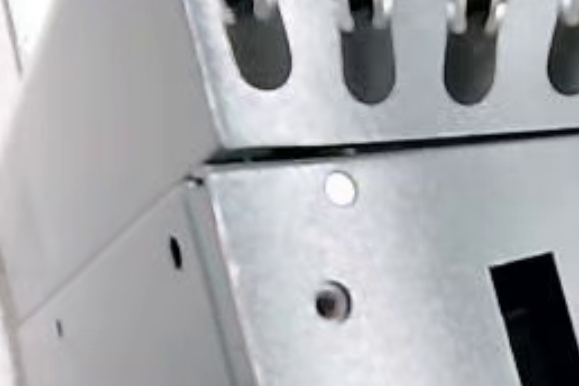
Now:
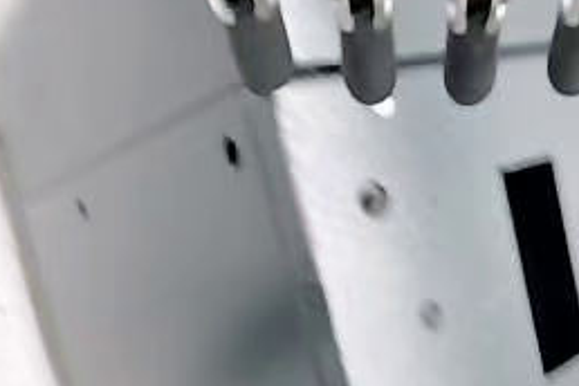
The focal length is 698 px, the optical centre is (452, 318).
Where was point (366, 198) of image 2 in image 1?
[323, 300]
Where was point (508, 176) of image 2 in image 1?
[497, 271]
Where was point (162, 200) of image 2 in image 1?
[122, 318]
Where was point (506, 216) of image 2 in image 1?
[497, 320]
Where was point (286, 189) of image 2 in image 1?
[226, 294]
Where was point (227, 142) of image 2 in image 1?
[172, 242]
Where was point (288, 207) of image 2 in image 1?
[228, 315]
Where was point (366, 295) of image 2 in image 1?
out of view
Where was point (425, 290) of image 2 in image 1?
out of view
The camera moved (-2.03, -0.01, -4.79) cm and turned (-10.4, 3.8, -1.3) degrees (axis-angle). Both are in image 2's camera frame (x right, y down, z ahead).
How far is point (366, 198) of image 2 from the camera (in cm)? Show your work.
In image 1: (323, 300)
Lens distortion: small
Without the rotation = (323, 300) rotated by (10.4, -3.8, 1.3) degrees = (273, 166)
Disparity in x = 273 − 366 = -93 px
Pixels from centre = 273 − 452 = -179 px
Depth = (focal length × move right − pixels from centre × move ahead) / disparity = (698 × (-2.03) − (-179) × (-4.79)) / (-93) = (-1416.94 − 857.41) / (-93) = -2274.35 / (-93) = 24.5 cm
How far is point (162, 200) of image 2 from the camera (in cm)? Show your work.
In image 1: (122, 318)
Lens distortion: small
Without the rotation = (122, 318) rotated by (10.4, -3.8, 1.3) degrees = (58, 179)
Disparity in x = 58 − 162 = -104 px
Pixels from centre = 58 − 452 = -394 px
Depth = (focal length × move right − pixels from centre × move ahead) / disparity = (698 × (-2.03) − (-394) × (-4.79)) / (-104) = (-1416.94 − 1887.26) / (-104) = -3304.2 / (-104) = 31.8 cm
